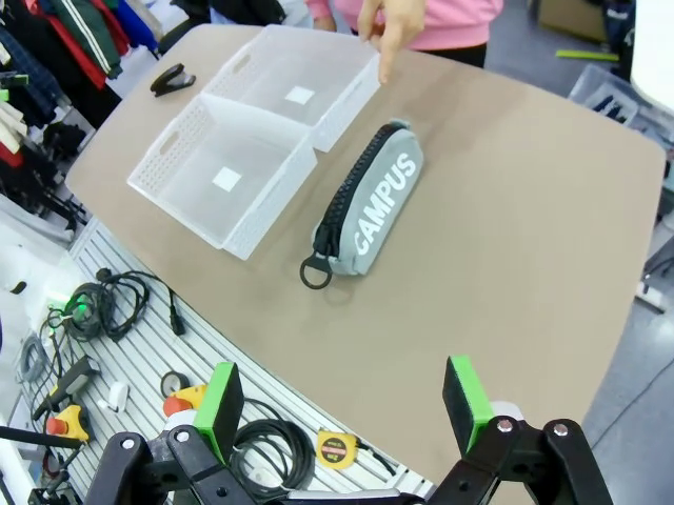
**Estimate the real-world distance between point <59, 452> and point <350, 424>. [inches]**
About 29.0 inches

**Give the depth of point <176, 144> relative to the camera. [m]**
About 0.653 metres

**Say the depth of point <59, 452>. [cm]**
About 63.7 centimetres

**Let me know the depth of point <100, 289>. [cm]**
About 78.3 centimetres

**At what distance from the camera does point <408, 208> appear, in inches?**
About 20.4 inches

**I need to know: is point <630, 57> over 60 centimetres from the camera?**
Yep

